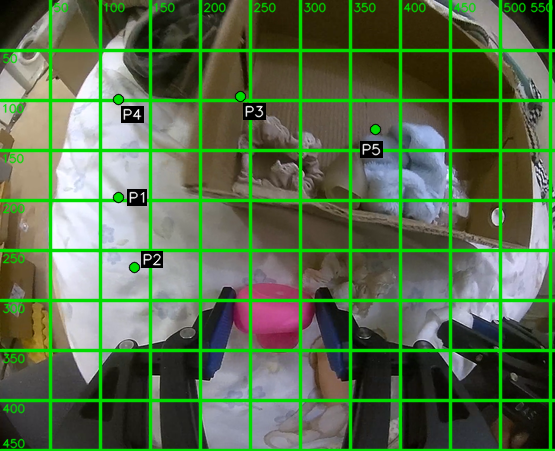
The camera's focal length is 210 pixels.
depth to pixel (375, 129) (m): 0.160
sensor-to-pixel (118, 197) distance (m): 0.135
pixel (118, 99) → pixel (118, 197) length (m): 0.118
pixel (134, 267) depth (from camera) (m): 0.133
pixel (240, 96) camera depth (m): 0.121
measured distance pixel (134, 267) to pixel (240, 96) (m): 0.144
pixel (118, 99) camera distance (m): 0.142
